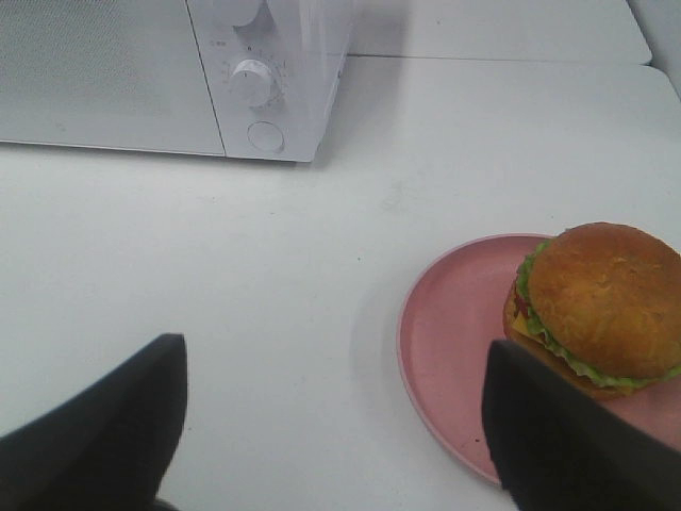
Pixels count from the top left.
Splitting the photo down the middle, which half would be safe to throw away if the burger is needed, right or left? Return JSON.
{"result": "left"}
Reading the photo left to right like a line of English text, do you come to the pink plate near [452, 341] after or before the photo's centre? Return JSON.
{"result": "after"}
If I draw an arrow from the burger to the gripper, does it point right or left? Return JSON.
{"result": "left"}
